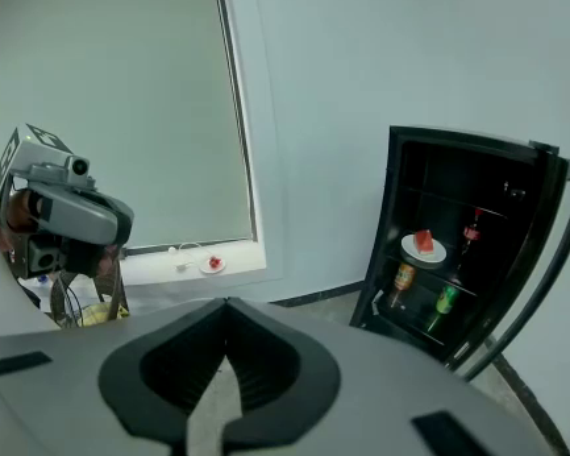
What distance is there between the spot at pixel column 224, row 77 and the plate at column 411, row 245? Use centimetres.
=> Approximately 98.0 cm.
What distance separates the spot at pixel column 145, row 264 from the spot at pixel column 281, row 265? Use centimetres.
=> Approximately 83.0 cm.
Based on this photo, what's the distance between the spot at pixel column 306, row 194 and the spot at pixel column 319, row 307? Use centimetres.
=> Approximately 76.1 cm.
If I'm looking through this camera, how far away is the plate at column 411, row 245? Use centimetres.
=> Approximately 66.1 cm.
